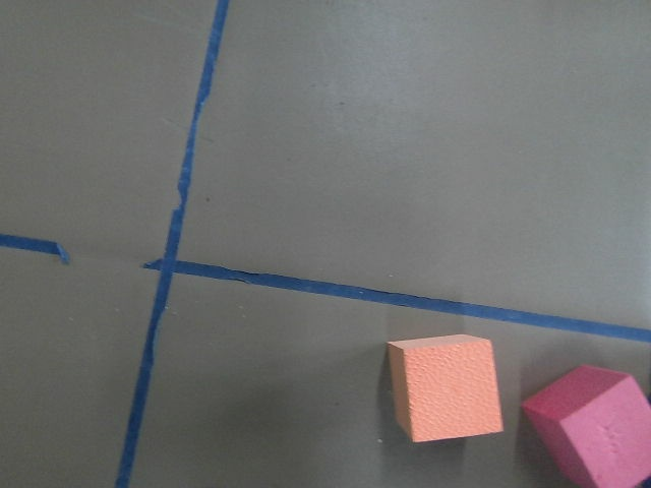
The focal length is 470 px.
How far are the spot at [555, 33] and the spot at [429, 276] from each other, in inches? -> 9.4 inches
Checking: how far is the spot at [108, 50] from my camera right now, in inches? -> 15.4 inches or so.
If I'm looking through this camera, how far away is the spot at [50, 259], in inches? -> 14.6 inches, roughly.
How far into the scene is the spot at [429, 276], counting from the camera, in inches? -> The depth is 14.8 inches.
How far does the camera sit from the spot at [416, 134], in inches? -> Approximately 15.4 inches.
